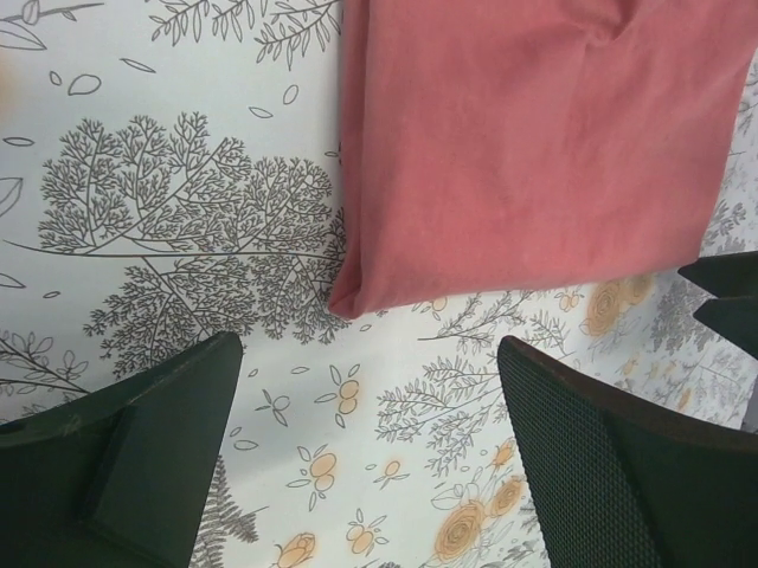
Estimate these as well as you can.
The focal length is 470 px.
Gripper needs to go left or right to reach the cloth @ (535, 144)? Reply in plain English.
For alignment with the cloth @ (535, 144), the direction of travel is right.
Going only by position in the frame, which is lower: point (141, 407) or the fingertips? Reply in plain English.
Point (141, 407) is lower in the frame.
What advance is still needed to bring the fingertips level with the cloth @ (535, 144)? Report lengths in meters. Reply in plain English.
Along the tool axis, the cloth @ (535, 144) sits beyond the tool tip by 0.078 meters.
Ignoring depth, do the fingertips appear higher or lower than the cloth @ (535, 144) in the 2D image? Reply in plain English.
The fingertips are lower in the 2D image.
